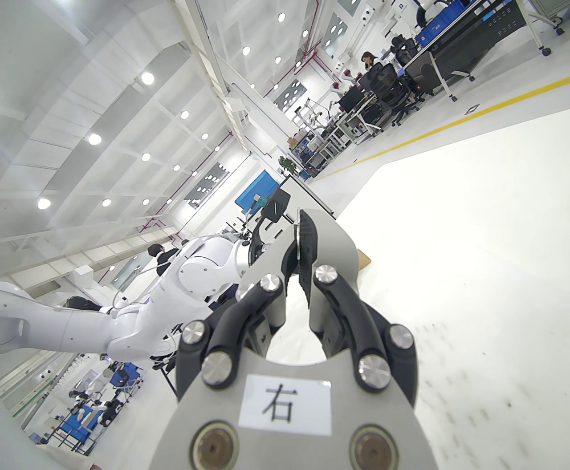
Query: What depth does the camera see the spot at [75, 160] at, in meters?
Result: 3.078 meters
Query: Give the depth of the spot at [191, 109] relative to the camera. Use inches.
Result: 184.2 inches
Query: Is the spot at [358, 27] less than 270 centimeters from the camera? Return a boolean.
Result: false
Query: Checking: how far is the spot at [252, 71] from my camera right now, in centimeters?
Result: 521.9 centimeters
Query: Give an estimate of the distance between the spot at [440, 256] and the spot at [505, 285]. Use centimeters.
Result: 8.5 centimeters
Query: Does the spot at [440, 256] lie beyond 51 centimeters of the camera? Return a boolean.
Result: false
